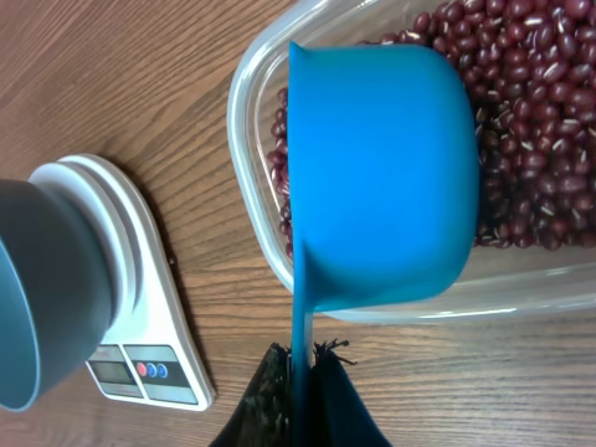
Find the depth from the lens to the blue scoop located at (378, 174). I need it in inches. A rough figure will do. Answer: 4 in
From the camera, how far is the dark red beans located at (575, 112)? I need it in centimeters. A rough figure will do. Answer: 12 cm
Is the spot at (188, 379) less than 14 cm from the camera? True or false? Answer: false
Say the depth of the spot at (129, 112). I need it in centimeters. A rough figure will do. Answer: 30 cm
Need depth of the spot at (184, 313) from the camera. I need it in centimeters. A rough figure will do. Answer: 32 cm
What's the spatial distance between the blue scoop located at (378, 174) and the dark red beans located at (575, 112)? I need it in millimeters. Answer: 71 mm
